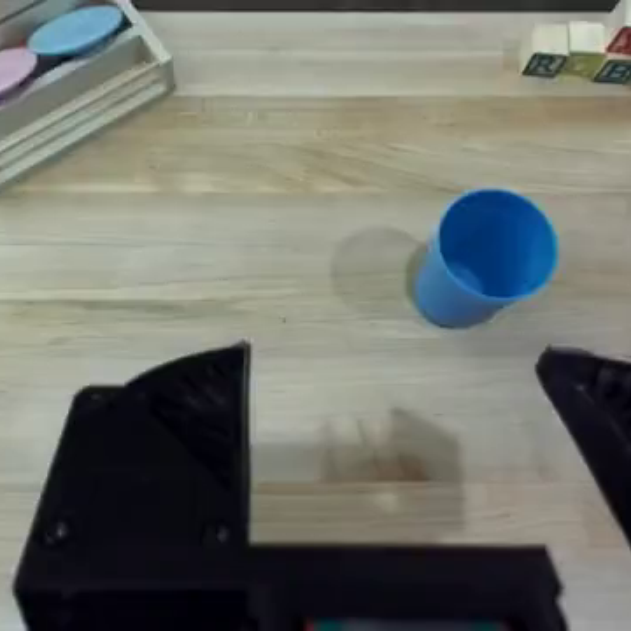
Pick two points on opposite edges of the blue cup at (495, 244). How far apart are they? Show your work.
Actual size ≈ 11.3 cm
Edge pixels: (411, 293), (546, 216)
Size in pixels = √((546 - 411)² + (293 - 216)²) = 155 px
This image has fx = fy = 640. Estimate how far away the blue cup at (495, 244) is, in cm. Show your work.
Distance from the camera = focal length × actual size / size in pixels = 640 × 11.3 / 155 = 46.7 cm
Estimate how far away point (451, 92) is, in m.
0.549
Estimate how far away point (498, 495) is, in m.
0.454
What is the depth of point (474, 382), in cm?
47.7
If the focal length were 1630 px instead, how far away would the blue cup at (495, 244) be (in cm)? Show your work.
Distance from the camera = focal length × actual size / size in pixels = 1630 × 11.3 / 155 = 118.8 cm
